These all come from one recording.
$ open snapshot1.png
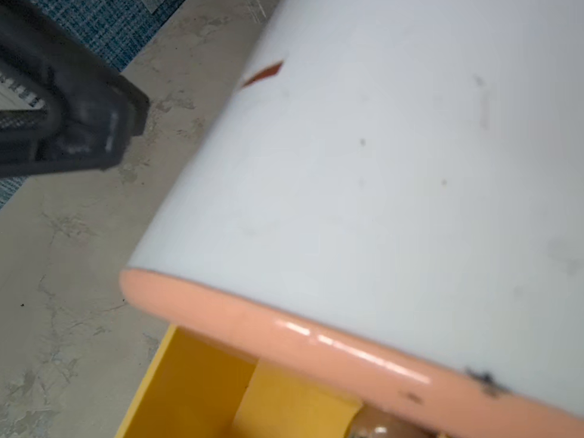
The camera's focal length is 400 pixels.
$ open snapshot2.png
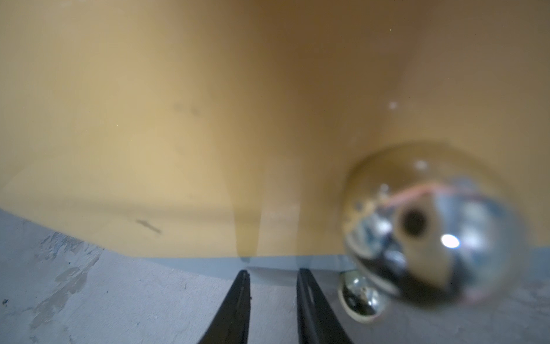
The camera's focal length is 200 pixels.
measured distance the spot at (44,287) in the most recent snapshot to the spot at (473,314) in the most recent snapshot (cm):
39.1
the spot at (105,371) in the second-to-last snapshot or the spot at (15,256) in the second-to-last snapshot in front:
spot at (105,371) in the second-to-last snapshot
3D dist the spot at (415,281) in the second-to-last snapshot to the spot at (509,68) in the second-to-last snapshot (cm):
4.2
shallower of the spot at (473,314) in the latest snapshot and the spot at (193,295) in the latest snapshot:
spot at (473,314) in the latest snapshot
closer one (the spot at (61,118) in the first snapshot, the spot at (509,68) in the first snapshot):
spot at (509,68) in the first snapshot
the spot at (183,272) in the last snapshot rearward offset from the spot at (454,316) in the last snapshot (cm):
6.2
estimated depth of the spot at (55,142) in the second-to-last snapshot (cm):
10.2
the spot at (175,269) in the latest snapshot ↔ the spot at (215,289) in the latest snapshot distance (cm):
4.9
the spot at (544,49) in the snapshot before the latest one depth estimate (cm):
7.0
